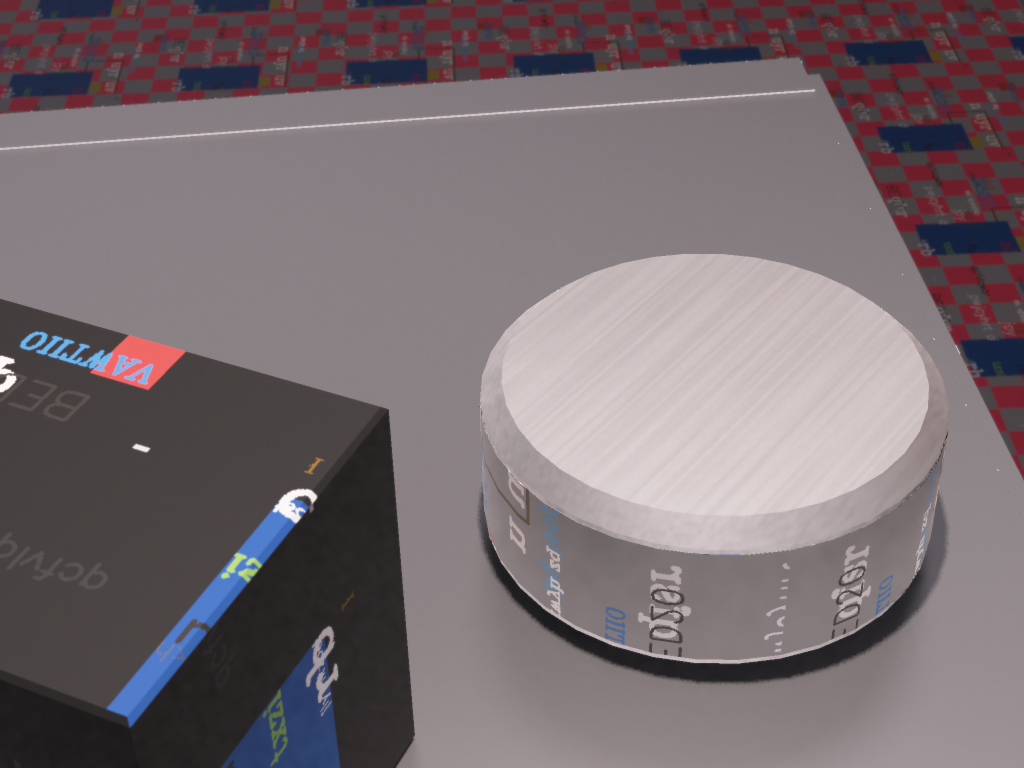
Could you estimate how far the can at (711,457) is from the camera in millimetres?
About 309 millimeters.
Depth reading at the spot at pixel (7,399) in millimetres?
About 265 millimeters.
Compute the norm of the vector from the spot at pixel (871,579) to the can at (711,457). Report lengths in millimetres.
About 35 millimeters.
